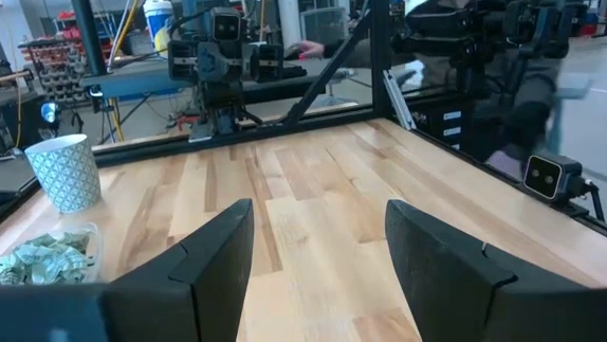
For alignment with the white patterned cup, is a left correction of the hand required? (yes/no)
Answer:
Yes.
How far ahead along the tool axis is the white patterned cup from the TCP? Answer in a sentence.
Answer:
The approach-axis offset between the TCP and the white patterned cup is 0.298 metres.
